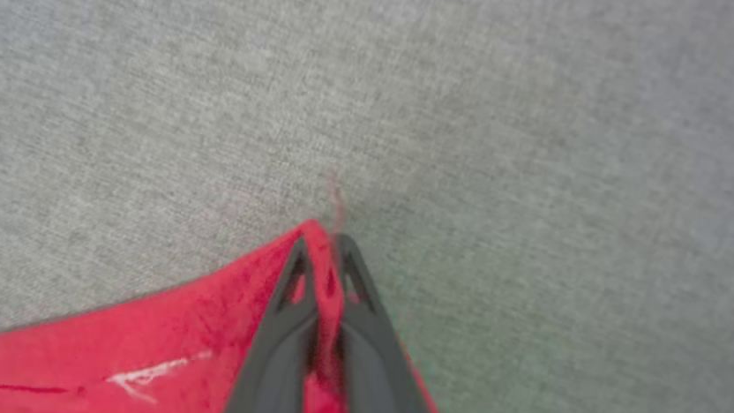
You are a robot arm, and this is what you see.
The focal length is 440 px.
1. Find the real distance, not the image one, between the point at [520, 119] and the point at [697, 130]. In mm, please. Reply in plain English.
50 millimeters or so.
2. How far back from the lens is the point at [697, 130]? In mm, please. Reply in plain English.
Maybe 125 millimeters.
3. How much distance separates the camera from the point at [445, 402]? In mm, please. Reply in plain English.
About 117 millimeters from the camera.
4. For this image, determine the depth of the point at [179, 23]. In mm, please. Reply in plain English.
It's roughly 111 millimeters from the lens.
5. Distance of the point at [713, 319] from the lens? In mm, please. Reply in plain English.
Close to 126 millimeters.
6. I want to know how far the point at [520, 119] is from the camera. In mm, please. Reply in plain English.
It's 120 millimeters away.
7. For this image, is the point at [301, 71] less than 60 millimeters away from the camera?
nope
